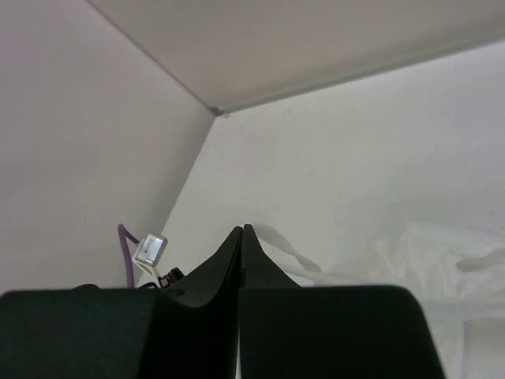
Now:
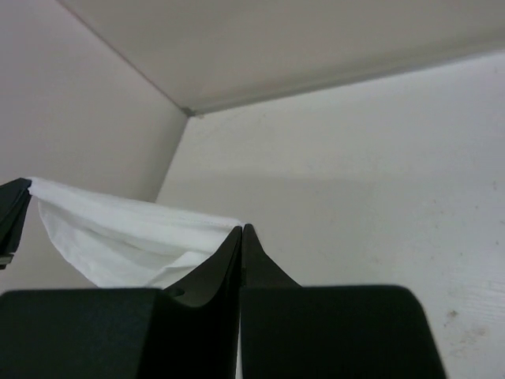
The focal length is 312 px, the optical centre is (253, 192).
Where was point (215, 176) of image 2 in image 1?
[233, 178]
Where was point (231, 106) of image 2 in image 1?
[257, 104]
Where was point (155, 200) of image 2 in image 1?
[174, 202]
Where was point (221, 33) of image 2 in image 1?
[240, 21]
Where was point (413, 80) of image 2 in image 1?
[466, 62]
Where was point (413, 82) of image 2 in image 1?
[466, 65]
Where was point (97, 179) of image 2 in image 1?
[117, 178]
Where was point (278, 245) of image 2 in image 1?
[290, 258]
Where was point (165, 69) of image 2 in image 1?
[190, 66]
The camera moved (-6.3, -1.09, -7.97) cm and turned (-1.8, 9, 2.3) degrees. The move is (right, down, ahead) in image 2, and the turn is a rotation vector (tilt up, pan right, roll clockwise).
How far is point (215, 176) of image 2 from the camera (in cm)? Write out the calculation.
Match in image 1: (233, 178)
Lens distortion: small
Corrected for the turn = (233, 178) rotated by (1.8, -9, -2.3) degrees = (182, 170)
Disparity in x = 182 - 215 = -33 px
Pixels from centre = 182 - 253 = -71 px
Depth = (focal length * move right - pixels from centre * move ahead) / disparity = (312 * (-6.3) - (-71) * (-7.97)) / (-33) = (-1965.6 - 565.87) / (-33) = -2531.47 / (-33) = 76.7 cm
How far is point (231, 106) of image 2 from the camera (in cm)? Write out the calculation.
Match in image 1: (257, 104)
Lens distortion: small
Corrected for the turn = (257, 104) rotated by (1.8, -9, -2.3) degrees = (204, 93)
Disparity in x = 204 - 231 = -27 px
Pixels from centre = 204 - 253 = -49 px
Depth = (focal length * move right - pixels from centre * move ahead) / disparity = (312 * (-6.3) - (-49) * (-7.97)) / (-27) = (-1965.6 - 390.53) / (-27) = -2356.13 / (-27) = 87.3 cm
